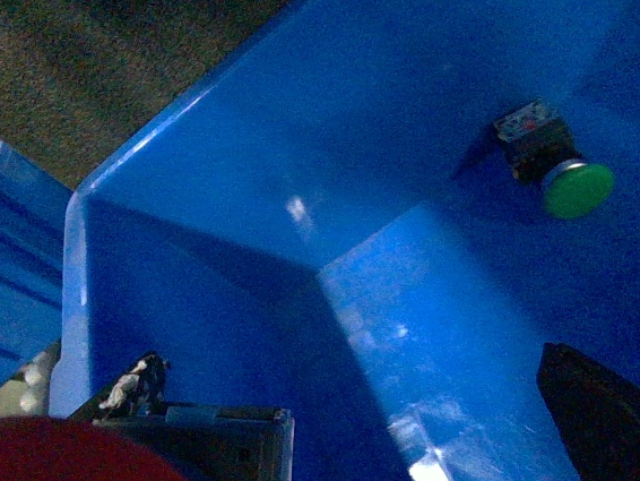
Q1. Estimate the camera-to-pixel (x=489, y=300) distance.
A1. 10.7 inches

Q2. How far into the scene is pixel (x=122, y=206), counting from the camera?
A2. 9.8 inches

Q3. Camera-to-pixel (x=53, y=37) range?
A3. 8.2 inches

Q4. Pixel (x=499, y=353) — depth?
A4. 10.0 inches

